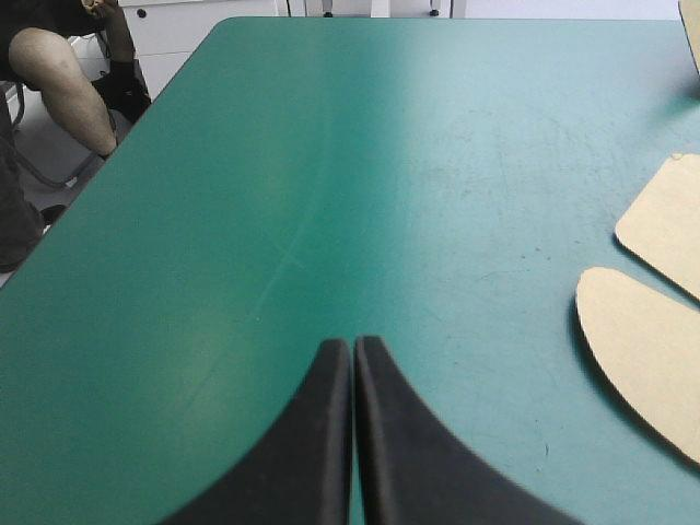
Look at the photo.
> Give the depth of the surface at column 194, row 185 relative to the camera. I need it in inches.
15.8 in.
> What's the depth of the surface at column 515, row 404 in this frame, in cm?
27.0 cm.
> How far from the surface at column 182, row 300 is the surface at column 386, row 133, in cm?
21.9 cm.
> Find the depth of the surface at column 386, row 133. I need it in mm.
447 mm.
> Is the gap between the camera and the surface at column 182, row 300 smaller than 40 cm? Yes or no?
Yes.
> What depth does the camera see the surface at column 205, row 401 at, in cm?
27.4 cm.
